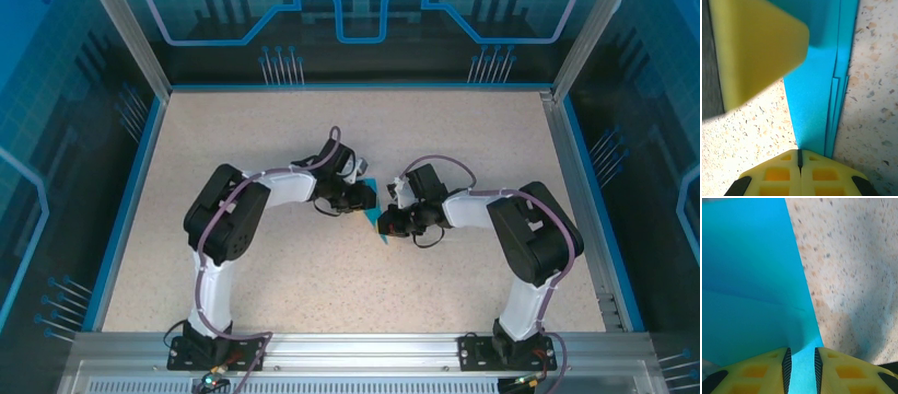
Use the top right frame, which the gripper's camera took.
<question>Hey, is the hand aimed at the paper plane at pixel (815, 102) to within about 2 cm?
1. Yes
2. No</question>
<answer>2.</answer>
